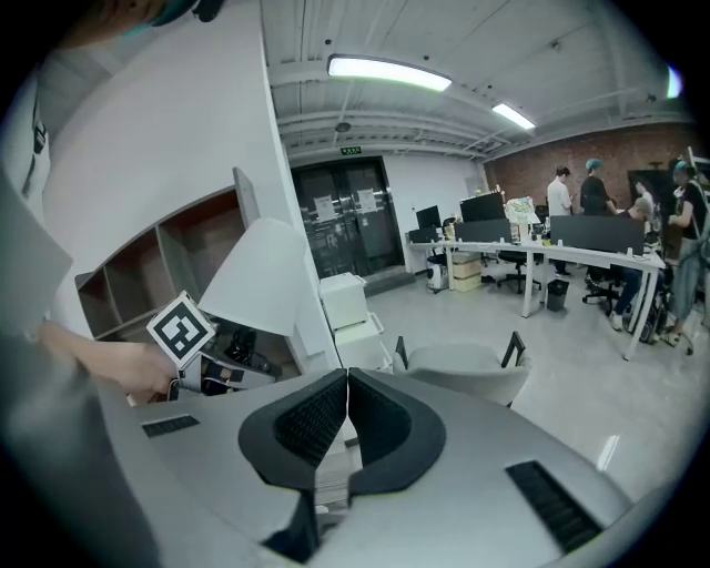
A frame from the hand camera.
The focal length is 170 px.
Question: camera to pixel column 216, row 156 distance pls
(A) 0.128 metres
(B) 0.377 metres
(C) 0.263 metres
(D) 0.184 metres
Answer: (B)

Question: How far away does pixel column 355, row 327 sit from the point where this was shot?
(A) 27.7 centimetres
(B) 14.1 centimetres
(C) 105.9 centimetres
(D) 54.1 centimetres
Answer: (C)

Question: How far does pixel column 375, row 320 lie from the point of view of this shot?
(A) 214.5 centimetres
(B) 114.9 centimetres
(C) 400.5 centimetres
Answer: (B)

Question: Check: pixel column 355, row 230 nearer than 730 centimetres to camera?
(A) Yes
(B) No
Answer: (A)

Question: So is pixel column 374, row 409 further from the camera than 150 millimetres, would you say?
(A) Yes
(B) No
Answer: (B)

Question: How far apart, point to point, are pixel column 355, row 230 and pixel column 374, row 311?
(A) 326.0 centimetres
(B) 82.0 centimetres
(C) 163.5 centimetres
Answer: (C)

